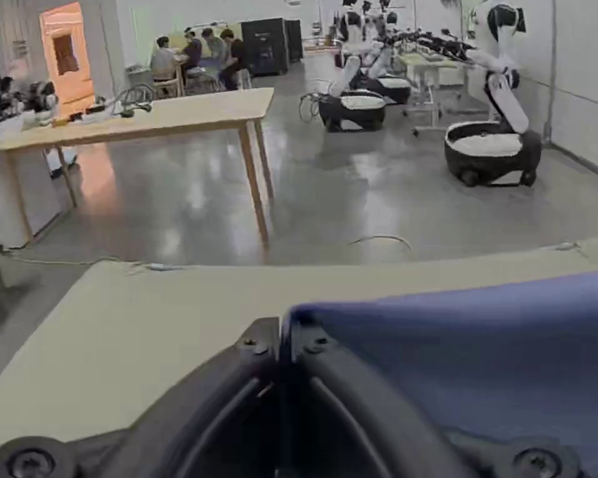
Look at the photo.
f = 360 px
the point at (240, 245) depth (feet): 7
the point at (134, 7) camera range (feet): 17
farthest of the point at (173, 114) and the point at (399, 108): point at (399, 108)
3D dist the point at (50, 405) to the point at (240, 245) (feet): 5
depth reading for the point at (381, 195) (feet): 8
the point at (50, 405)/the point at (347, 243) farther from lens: point at (347, 243)
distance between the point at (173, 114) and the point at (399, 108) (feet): 11
